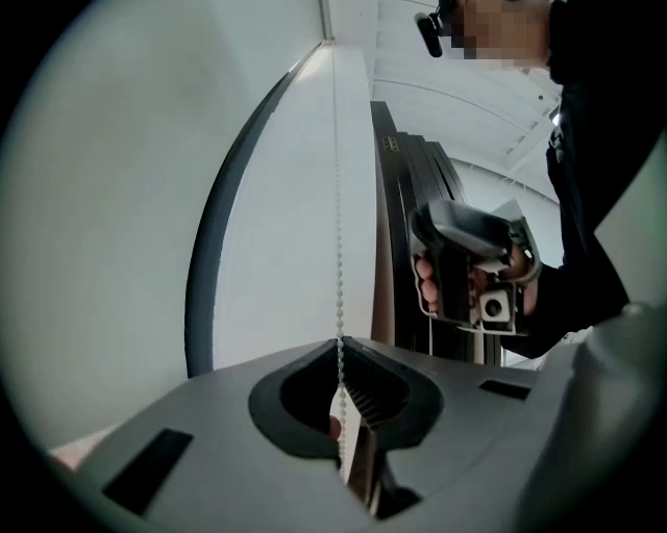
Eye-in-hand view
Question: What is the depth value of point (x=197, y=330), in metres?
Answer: Point (x=197, y=330) sits about 0.187 metres away.

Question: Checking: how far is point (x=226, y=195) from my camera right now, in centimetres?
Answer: I'd say 23.2 centimetres.

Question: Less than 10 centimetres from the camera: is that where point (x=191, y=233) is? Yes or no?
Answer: No.

